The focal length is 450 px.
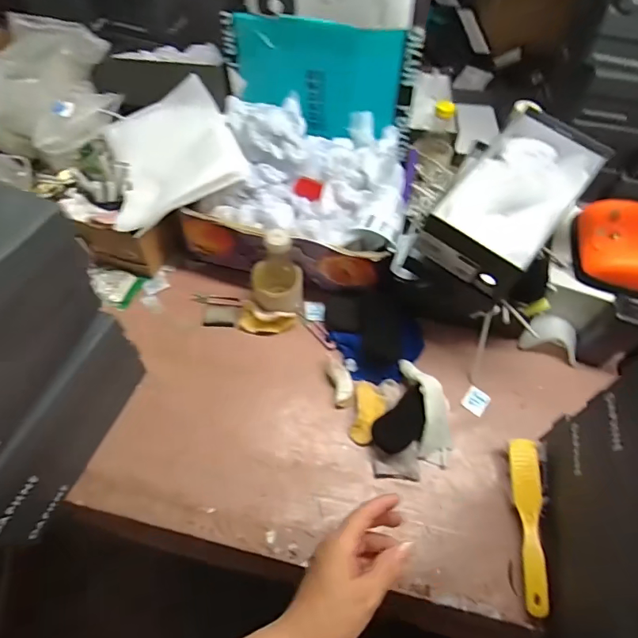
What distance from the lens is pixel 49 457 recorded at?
573 millimetres

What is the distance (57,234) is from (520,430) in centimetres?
71.5

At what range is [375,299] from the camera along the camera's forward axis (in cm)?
77.4

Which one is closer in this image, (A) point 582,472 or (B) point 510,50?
(A) point 582,472

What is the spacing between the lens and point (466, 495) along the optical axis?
0.681m

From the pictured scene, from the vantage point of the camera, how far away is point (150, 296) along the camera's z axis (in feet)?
2.784

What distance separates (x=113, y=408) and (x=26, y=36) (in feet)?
2.487

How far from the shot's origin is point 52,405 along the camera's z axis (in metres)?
0.552

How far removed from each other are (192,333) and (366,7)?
615 millimetres

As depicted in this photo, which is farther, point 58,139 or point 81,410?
point 58,139

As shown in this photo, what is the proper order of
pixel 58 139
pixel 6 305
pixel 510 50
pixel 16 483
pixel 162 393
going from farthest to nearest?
pixel 510 50 > pixel 58 139 > pixel 162 393 > pixel 16 483 > pixel 6 305

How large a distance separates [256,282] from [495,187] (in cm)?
42.4

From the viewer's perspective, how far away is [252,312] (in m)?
0.800

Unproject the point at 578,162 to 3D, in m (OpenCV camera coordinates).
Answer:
(0.402, -0.242, 0.697)

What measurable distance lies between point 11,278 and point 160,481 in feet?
1.225

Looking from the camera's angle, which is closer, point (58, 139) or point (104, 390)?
point (104, 390)

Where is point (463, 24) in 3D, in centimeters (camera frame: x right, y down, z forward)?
(74.1, -151.3, 230.5)

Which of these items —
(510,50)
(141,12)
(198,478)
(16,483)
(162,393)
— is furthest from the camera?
(510,50)

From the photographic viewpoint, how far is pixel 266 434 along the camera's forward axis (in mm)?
724

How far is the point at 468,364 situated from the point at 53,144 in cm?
85.6

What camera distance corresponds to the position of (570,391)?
80.0 cm

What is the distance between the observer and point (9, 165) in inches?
34.51

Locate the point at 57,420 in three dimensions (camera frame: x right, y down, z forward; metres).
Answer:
(-0.330, 0.128, 0.567)
